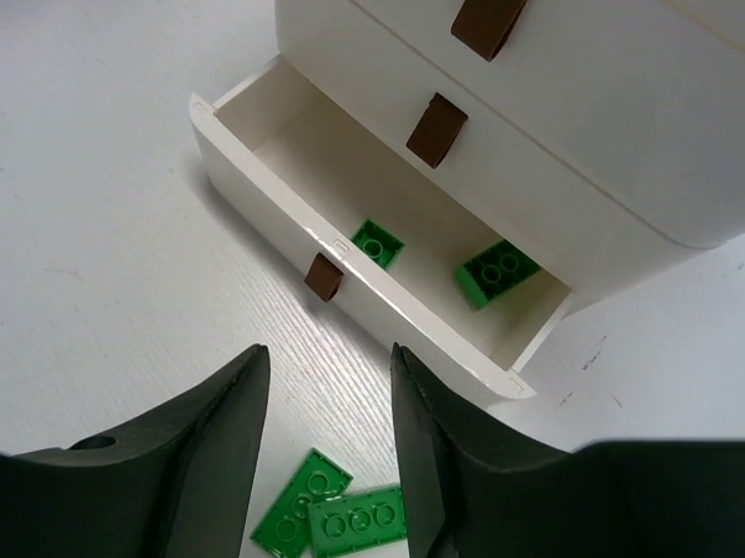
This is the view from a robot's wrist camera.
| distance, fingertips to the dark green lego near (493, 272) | 21.2 cm |
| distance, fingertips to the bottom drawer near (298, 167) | 25.3 cm |
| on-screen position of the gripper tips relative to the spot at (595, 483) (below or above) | above |
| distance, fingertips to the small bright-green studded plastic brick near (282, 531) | 18.5 cm |
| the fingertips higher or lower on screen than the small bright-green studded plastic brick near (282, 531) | higher |
